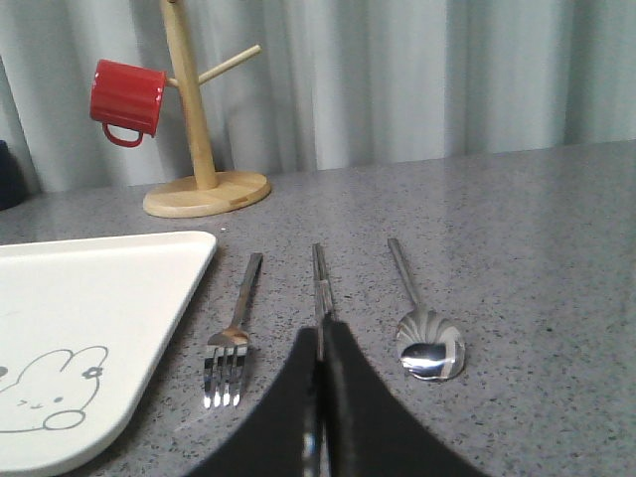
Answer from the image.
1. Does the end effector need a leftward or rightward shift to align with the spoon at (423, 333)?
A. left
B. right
B
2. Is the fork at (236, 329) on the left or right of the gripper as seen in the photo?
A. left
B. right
A
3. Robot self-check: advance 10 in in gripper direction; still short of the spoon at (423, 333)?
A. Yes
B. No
B
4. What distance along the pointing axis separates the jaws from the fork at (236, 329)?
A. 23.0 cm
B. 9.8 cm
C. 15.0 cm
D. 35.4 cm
C
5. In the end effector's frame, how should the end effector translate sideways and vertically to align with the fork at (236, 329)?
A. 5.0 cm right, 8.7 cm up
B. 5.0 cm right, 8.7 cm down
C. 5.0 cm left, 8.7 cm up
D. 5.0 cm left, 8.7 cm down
D
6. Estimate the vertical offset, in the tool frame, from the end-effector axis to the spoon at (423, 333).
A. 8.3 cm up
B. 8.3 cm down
B
